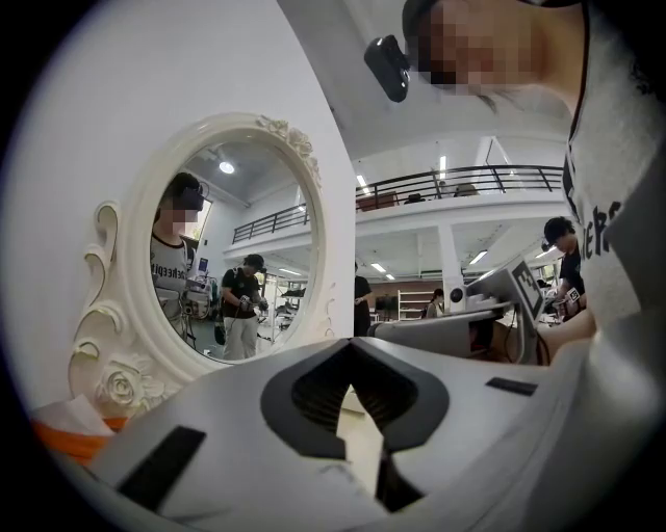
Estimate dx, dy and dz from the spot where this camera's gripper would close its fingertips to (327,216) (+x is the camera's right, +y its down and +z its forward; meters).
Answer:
(-0.049, -0.237, 0.467)

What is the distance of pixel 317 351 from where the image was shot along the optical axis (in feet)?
0.285

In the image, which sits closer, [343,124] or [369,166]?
[343,124]

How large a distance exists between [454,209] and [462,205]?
17.5 centimetres

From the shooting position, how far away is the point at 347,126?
2647mm

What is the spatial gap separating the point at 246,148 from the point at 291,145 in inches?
5.54

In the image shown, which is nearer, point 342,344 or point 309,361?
point 309,361

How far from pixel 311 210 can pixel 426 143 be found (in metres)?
3.940

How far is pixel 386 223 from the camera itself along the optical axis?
284.9 cm

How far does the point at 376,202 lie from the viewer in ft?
9.831

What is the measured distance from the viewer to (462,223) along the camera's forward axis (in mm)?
2396

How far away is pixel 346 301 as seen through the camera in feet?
2.230

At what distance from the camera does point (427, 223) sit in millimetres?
2558

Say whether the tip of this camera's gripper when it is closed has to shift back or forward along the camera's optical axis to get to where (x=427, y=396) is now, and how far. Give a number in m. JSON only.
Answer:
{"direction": "back", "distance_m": 0.066}

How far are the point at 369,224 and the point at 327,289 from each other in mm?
2699

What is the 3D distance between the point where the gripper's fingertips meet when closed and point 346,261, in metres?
0.633

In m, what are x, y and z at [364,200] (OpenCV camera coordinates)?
(0.570, -1.409, 3.216)

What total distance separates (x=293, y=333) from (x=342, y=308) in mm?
283

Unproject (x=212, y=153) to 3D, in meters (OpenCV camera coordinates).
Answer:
(-0.246, -0.221, 0.220)

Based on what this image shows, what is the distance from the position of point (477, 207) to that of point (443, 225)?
0.825 meters

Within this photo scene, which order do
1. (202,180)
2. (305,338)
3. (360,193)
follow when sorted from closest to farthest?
(202,180), (305,338), (360,193)

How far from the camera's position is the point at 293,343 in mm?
373

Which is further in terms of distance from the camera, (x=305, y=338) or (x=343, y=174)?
(x=343, y=174)

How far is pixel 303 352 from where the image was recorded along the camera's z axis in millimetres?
85

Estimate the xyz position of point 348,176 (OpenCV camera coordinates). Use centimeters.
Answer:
(6.4, -58.8, 95.1)

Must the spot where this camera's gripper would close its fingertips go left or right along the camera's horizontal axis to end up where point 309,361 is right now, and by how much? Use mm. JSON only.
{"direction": "left", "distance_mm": 23}

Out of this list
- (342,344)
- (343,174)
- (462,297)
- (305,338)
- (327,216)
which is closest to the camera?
(342,344)
